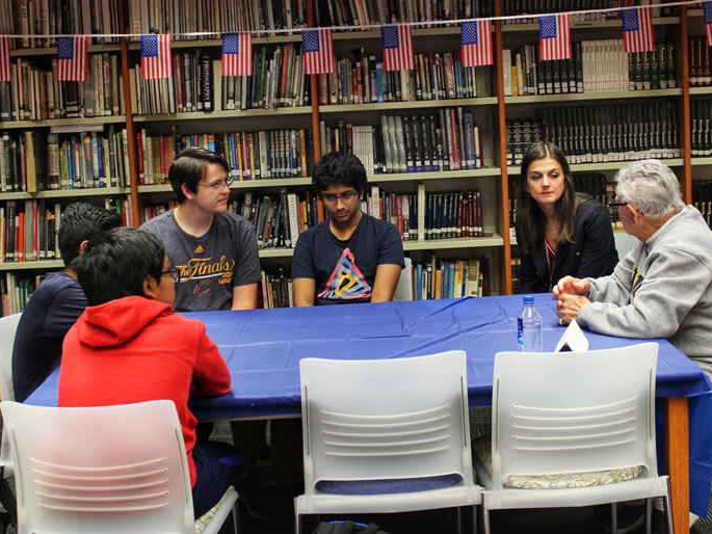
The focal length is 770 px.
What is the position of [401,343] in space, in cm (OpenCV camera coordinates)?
(15, 26, 258)

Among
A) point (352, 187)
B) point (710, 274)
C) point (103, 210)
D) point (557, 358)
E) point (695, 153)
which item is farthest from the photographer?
point (695, 153)

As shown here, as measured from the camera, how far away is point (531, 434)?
2.09 m

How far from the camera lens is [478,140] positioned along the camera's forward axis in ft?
14.0

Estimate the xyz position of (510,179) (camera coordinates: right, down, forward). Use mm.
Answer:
(883, -500, 4373)

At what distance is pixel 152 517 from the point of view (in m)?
2.00

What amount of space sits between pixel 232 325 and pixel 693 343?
1.64m

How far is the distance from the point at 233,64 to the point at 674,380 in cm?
266

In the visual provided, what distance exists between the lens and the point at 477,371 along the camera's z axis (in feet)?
7.35

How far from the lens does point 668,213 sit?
2530 mm

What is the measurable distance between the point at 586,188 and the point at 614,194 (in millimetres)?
163

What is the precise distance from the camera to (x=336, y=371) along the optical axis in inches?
79.4

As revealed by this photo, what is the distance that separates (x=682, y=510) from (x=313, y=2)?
3.10 m

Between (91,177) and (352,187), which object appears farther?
(91,177)

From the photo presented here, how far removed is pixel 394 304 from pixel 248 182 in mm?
1485

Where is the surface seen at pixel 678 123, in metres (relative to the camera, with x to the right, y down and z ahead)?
(1.80, -0.81, 4.27)

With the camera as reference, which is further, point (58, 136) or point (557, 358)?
point (58, 136)

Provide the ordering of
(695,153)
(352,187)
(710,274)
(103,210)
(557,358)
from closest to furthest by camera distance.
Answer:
(557,358)
(710,274)
(103,210)
(352,187)
(695,153)

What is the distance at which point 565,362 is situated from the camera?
199cm

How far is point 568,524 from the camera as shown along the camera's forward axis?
2.74m

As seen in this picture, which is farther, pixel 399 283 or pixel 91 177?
pixel 91 177

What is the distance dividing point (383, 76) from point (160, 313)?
2.56m

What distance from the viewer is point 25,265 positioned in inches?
169
